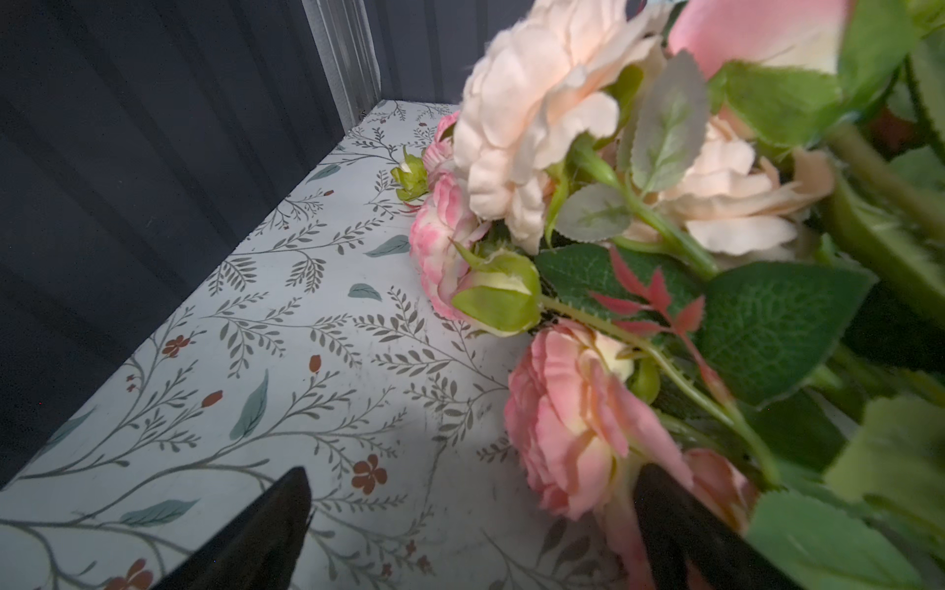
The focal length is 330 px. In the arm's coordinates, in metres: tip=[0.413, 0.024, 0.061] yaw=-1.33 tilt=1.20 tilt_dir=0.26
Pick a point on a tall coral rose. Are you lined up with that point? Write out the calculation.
Tall coral rose: pixel (533, 97)
Spot straight below the gripper: (477, 520)
Offset right in the picture ≈ 0.021 m
Offset up in the picture ≈ 0.066 m
Picture right, in the arm's axes = (cos(yaw), sin(yaw)) = (cos(-1.33), sin(-1.33)) = (0.238, -0.971)
Picture up, in the arm's axes = (-sin(yaw), cos(yaw)) = (0.971, 0.238)
Move = offset right × picture right + offset up × picture up = 0.021 × (0.238, -0.971) + 0.066 × (0.971, 0.238) = (0.069, -0.005) m
Goal = tip + move = (0.413, 0.024) + (0.069, -0.005) = (0.482, 0.019) m
Distance to move = √(0.069² + (-0.005)²) = 0.069 m
Lined up (within 0.02 m)? 0.069 ≥ 0.02, so no
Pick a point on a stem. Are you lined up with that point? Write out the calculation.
Stem: pixel (844, 140)
Spot straight below the gripper: (477, 520)
Offset right in the picture ≈ 0.101 m
Offset up in the picture ≈ 0.058 m
Picture right, in the arm's axes = (cos(yaw), sin(yaw)) = (cos(-1.33), sin(-1.33)) = (0.238, -0.971)
Picture up, in the arm's axes = (-sin(yaw), cos(yaw)) = (0.971, 0.238)
Move = offset right × picture right + offset up × picture up = 0.101 × (0.238, -0.971) + 0.058 × (0.971, 0.238) = (0.080, -0.084) m
Goal = tip + move = (0.413, 0.024) + (0.080, -0.084) = (0.493, -0.060) m
Distance to move = √(0.080² + (-0.084)²) = 0.116 m
Lined up (within 0.02 m)? 0.116 ≥ 0.02, so no
